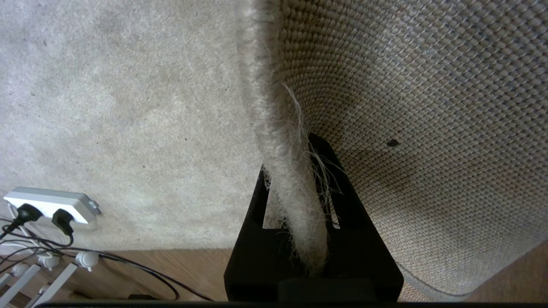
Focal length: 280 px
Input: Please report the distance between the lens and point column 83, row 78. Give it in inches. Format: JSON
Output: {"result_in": 12.9}
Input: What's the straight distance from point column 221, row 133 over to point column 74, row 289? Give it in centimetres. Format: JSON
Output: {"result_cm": 124.1}
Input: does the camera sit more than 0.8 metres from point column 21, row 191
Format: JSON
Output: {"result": false}
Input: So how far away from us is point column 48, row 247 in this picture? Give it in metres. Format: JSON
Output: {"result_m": 0.752}
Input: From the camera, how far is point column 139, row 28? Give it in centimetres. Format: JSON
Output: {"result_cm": 26.7}
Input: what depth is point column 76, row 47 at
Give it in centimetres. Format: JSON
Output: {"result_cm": 30.0}
